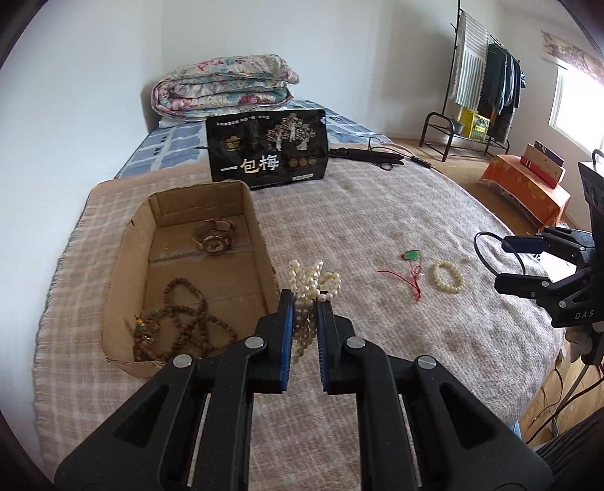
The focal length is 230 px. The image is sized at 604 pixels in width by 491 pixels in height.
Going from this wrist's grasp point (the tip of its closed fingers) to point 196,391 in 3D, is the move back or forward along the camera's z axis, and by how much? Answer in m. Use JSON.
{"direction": "back", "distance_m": 0.071}

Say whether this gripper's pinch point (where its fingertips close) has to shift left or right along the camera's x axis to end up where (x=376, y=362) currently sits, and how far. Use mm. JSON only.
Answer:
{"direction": "right", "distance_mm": 25}

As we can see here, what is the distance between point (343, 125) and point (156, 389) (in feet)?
3.558

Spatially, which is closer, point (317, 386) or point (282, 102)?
point (317, 386)

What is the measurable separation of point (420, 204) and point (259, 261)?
0.353 m

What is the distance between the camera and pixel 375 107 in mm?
1729

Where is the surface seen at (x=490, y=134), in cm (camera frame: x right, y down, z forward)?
(204.4, -113.4, 173.5)

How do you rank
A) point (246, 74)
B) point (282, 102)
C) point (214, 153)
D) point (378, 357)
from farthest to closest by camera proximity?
point (282, 102)
point (246, 74)
point (214, 153)
point (378, 357)

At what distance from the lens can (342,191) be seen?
45.5 cm

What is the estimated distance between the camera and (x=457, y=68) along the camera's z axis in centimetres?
122.1

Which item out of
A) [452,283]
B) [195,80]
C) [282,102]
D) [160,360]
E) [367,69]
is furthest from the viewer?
[367,69]

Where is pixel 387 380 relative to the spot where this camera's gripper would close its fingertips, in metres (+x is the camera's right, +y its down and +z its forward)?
(0.026, 0.009, -0.072)

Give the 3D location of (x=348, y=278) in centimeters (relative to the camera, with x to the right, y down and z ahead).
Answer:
(5.8, 5.0, 29.0)

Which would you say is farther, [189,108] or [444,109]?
[444,109]

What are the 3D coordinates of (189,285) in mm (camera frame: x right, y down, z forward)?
(-139, 57, 257)

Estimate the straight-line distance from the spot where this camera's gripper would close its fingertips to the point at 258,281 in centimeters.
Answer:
15.3

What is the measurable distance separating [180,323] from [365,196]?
0.389m

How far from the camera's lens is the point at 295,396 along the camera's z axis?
182 mm

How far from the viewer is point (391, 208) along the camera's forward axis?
1.368 ft

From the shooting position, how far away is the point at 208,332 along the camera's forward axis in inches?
8.41

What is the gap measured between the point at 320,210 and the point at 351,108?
168.0cm

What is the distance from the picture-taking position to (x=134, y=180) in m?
0.456

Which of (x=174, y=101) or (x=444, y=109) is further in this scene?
(x=444, y=109)

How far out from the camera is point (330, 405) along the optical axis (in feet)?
0.575

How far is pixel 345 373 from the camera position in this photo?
0.223 feet

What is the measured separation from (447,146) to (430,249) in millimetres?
1798

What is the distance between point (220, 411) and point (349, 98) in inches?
78.72
